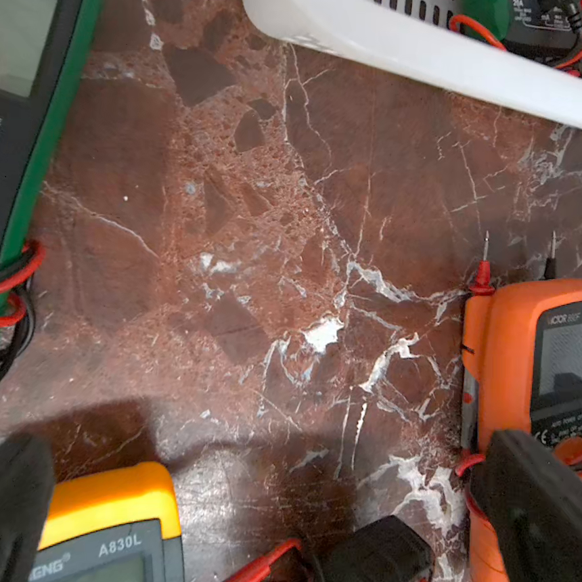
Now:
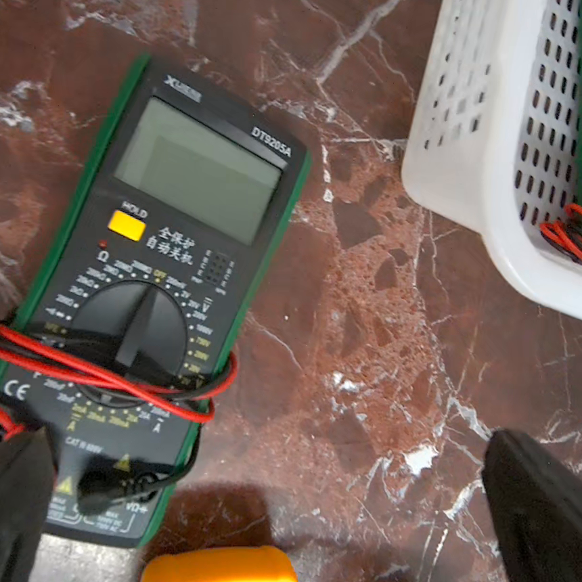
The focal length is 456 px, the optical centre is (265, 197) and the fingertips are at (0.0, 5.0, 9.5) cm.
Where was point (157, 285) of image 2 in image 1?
out of view
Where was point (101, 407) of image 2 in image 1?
out of view
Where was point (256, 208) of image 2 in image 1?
[28, 47]
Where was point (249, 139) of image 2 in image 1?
out of view
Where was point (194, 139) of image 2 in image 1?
out of view
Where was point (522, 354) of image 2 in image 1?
[426, 203]
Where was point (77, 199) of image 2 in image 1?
out of view
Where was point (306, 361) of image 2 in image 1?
[162, 246]
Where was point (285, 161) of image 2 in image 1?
out of view
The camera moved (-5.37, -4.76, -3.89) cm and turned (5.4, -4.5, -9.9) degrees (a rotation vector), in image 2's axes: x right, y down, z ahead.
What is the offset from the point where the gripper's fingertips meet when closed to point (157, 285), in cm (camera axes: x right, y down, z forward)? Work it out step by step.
In image 1: out of view, so can't triangulate
Depth by eye ≈ 17.7 cm
Right of the camera ≈ -4.2 cm
Down from the camera ≈ 3.2 cm
Offset = (right, down, depth) − fingertips = (-4.2, 3.2, 17.7) − (0.0, 5.0, 9.5) = (-4.2, -1.8, 8.2) cm
Between the fingers? no
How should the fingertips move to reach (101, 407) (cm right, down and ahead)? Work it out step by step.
In image 1: out of view, so can't triangulate
Depth by eye ≈ 16.8 cm
Right of the camera ≈ -6.1 cm
Down from the camera ≈ 7.3 cm
Offset = (right, down, depth) − fingertips = (-6.1, 7.3, 16.8) − (0.0, 5.0, 9.5) = (-6.1, 2.3, 7.3) cm
Between the fingers? no
